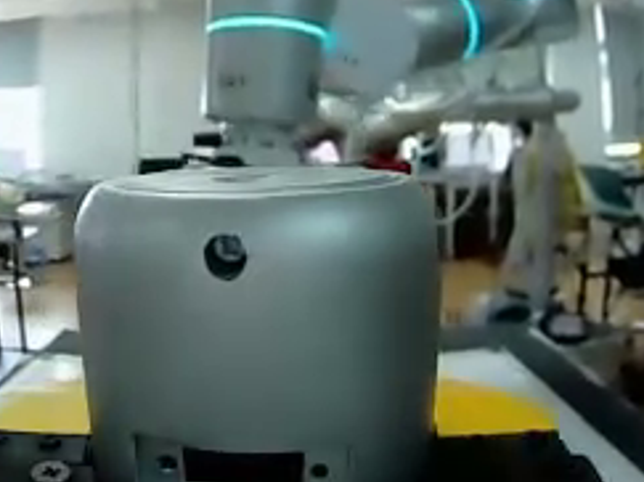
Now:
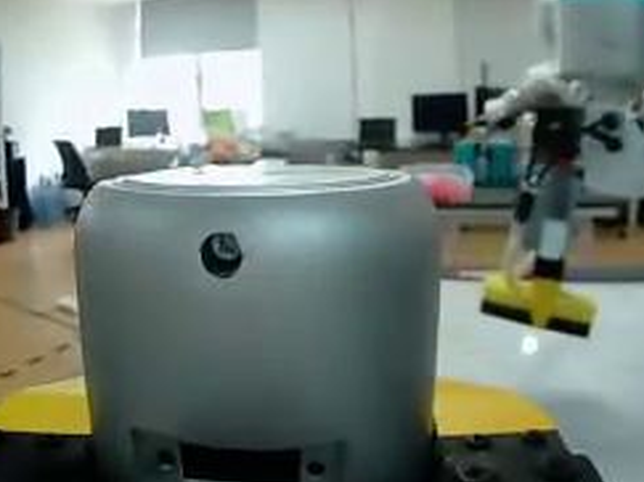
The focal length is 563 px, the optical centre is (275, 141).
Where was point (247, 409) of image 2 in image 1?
moved
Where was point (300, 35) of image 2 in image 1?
[82, 72]
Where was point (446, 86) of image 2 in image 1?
hidden
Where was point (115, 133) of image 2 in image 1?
out of view
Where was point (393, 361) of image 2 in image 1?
on the gripper
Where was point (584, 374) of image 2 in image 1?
out of view
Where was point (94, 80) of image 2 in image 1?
out of view
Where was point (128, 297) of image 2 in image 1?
on the gripper
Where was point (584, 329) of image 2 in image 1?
out of view
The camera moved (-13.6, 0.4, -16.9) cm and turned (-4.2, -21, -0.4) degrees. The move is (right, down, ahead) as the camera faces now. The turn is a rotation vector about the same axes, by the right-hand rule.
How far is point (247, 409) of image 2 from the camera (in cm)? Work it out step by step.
Same point in image 1: it moved, so can't triangulate
Estimated depth: about 6.3 cm
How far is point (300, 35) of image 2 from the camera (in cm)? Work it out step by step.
Same point in image 1: (82, 72)
Lens distortion: too large to triangulate
Estimated depth: about 521.0 cm
